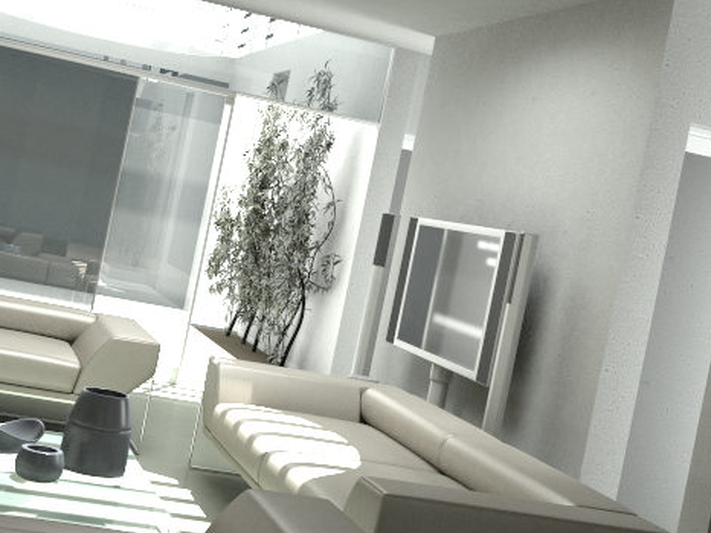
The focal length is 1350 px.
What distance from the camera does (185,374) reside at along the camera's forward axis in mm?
10169

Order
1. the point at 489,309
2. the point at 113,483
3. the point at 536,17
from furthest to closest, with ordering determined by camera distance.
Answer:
the point at 536,17, the point at 489,309, the point at 113,483

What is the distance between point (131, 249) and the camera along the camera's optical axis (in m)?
9.41

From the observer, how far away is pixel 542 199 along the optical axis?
7034mm

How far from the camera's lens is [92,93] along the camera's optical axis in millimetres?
9233

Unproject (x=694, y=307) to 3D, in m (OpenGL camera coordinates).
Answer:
(1.60, -0.19, -6.44)

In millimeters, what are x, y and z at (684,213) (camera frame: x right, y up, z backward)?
(1538, 252, -6382)

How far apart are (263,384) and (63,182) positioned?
3.33m

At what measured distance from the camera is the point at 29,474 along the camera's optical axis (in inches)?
192

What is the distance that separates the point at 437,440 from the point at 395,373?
2.96 meters

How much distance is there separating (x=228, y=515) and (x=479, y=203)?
4.41 meters

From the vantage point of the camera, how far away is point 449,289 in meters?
7.42

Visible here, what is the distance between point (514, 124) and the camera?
24.8 ft

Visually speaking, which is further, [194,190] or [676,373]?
[194,190]

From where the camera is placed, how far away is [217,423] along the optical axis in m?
6.19

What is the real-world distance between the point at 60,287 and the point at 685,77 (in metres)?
4.83

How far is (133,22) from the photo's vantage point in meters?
9.31

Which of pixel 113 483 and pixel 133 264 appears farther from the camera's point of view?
pixel 133 264

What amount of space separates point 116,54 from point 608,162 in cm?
417

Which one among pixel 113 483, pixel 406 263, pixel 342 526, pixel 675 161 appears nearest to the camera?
pixel 342 526

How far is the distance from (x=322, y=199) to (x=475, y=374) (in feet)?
14.3

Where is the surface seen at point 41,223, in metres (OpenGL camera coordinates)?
(-2.15, 0.29, -9.21)

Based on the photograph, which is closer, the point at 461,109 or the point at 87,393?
the point at 87,393
